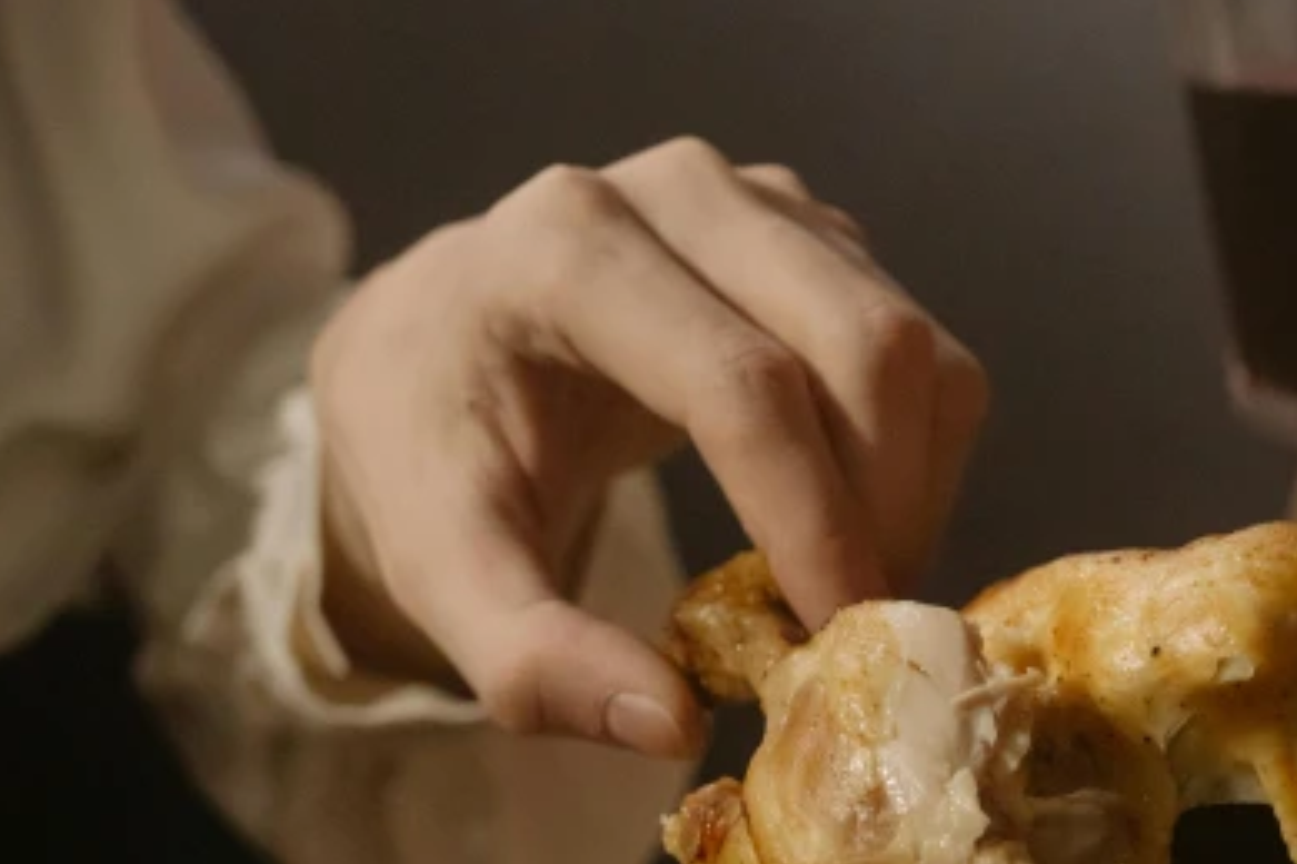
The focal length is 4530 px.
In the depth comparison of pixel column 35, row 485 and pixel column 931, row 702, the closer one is pixel column 931, row 702.
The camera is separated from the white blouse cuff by 111 cm.
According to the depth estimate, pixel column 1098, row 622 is 75 cm from the camera.
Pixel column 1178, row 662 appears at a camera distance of 73 cm.
